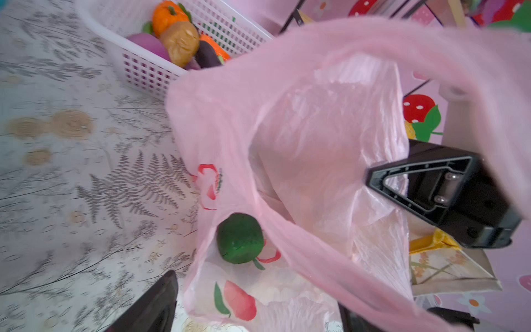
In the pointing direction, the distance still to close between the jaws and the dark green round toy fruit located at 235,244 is 13.6 cm.
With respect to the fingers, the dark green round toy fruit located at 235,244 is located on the left.
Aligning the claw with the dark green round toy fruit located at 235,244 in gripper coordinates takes 3.0 cm left and 11.8 cm down.
